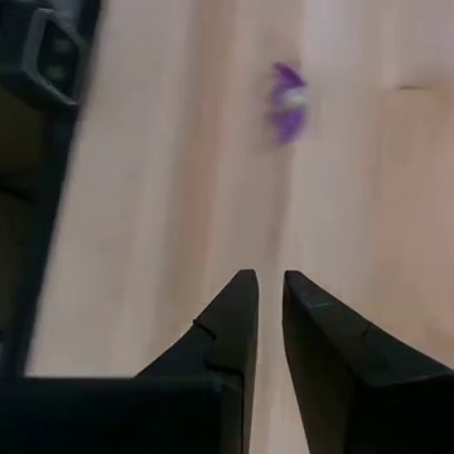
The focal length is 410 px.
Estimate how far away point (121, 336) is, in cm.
22.7
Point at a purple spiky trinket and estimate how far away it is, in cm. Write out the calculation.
Pixel: (289, 98)
Edges: (271, 103), (305, 103)
Size in the image = 305 - 271 = 34 px
True size ≈ 2.0 cm
Depth = focal length * true size / size in the image = 410 * 2.0 / 34 = 24.1 cm
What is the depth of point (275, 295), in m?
0.217
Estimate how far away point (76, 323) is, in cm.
23.3
